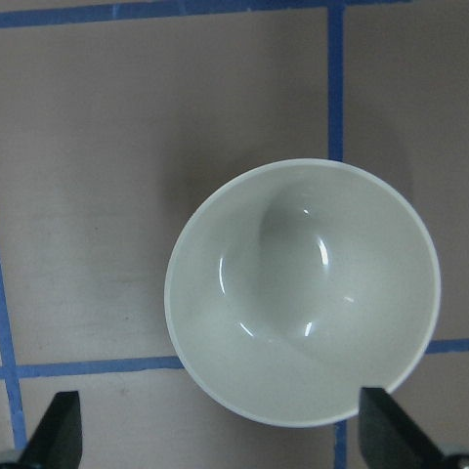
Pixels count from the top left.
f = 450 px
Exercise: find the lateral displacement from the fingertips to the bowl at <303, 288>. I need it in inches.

Right: 2.8 inches.

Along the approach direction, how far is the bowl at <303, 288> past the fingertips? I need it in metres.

0.160 metres.

